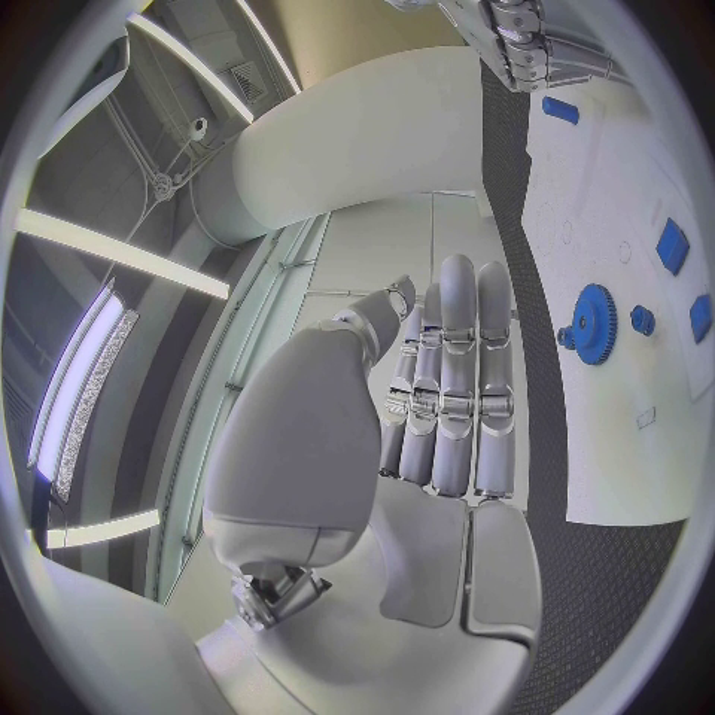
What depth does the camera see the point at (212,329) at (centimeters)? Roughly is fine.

approx. 128 centimeters

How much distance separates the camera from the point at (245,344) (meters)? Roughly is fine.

approx. 1.57 meters

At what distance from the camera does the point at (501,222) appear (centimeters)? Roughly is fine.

approx. 38 centimeters

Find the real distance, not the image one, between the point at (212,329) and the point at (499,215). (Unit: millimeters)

approx. 1714 millimeters

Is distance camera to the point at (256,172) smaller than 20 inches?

no

